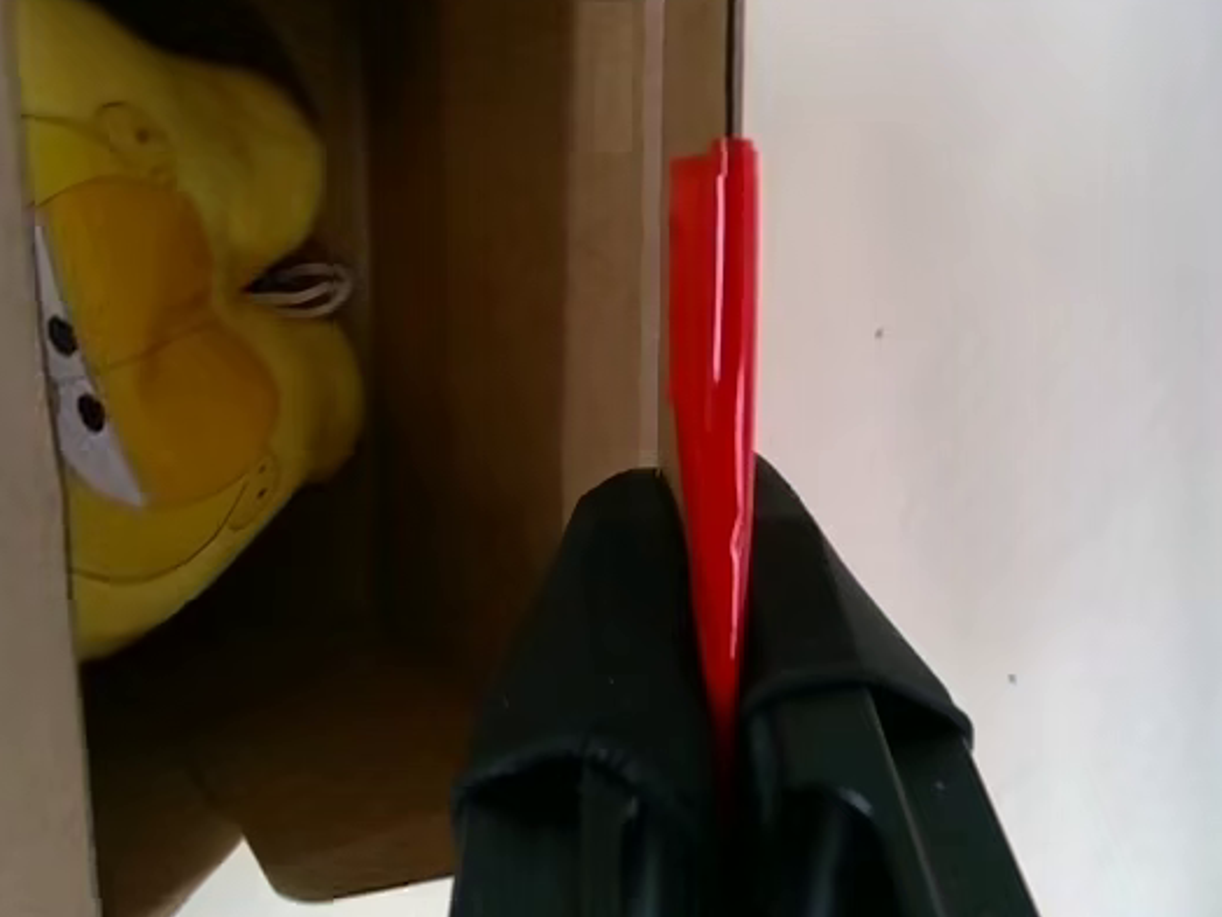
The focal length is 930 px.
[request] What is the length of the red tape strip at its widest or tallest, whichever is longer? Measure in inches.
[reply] 1.6 inches
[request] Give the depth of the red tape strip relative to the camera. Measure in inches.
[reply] 2.6 inches
